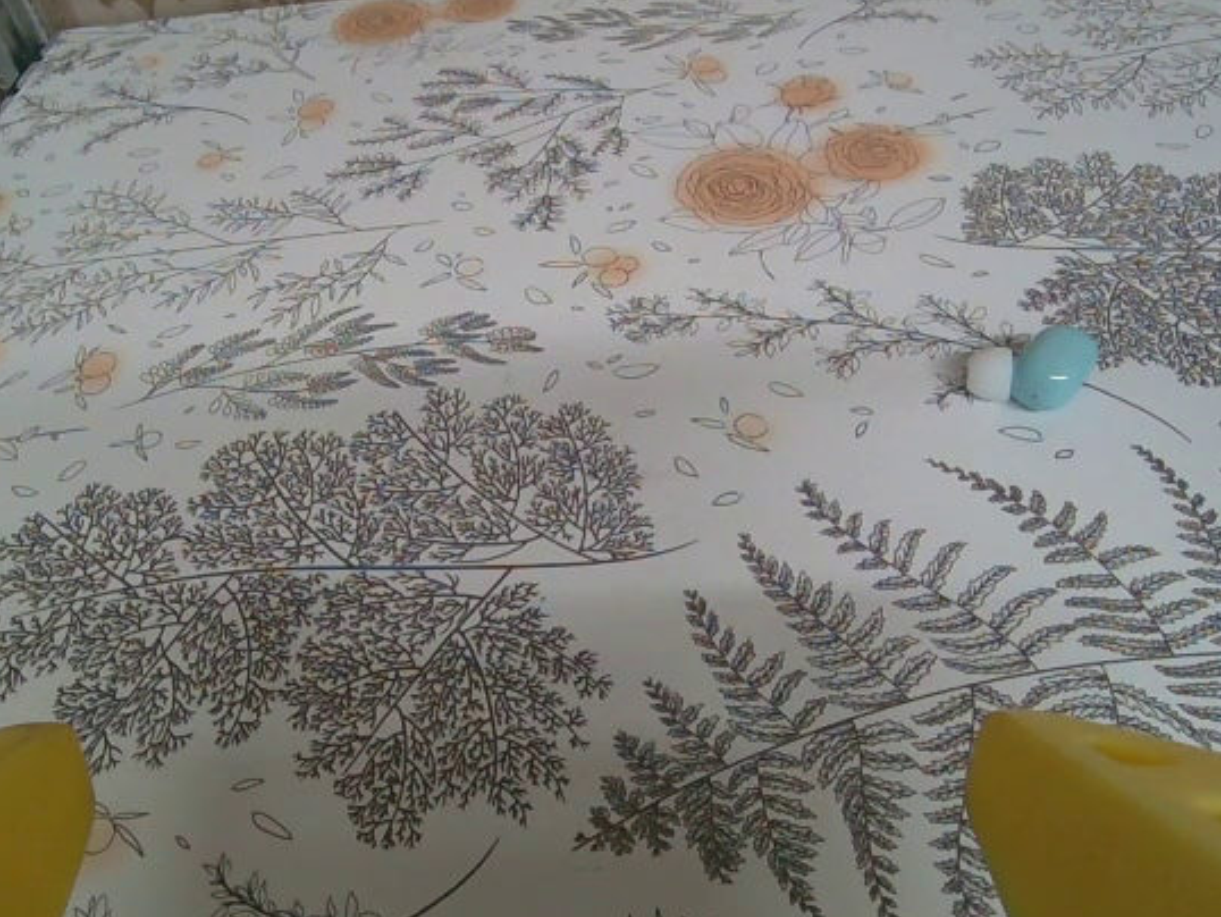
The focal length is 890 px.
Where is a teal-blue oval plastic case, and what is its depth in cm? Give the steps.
Pixel: (1058, 359)
Opposite edges: (1023, 404), (1081, 332)
Span in pixels = √((1081 - 1023)² + (404 - 332)²) = 92 px
True span ≈ 2.0 cm
Distance = focal length · true span / span in pixels = 890 · 2.0 / 92 = 19.3 cm
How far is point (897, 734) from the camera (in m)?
0.16
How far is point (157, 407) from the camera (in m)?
0.23
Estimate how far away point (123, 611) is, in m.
0.19
